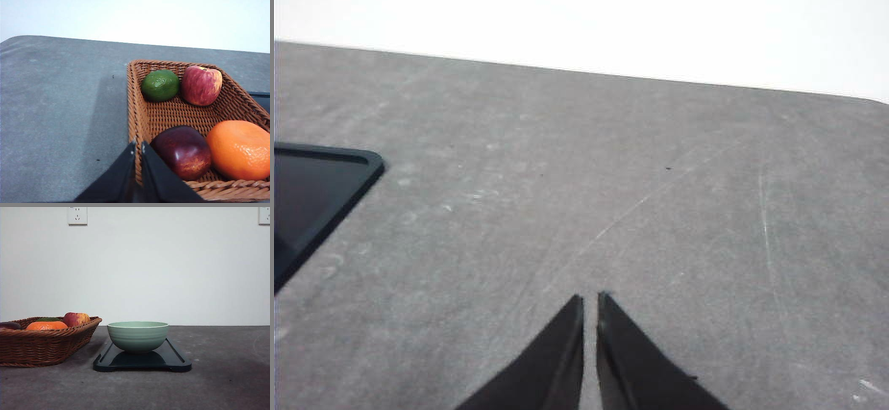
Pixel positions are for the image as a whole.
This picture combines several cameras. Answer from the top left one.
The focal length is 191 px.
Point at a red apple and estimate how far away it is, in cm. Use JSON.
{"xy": [202, 85], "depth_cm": 33.0}
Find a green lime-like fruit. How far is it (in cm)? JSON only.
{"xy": [160, 86], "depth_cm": 33.5}
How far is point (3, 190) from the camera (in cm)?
20.9
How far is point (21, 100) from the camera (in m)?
0.350
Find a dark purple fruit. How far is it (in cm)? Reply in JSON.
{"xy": [182, 152], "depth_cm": 19.2}
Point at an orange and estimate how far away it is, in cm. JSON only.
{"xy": [239, 150], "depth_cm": 20.6}
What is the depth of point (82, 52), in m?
0.588
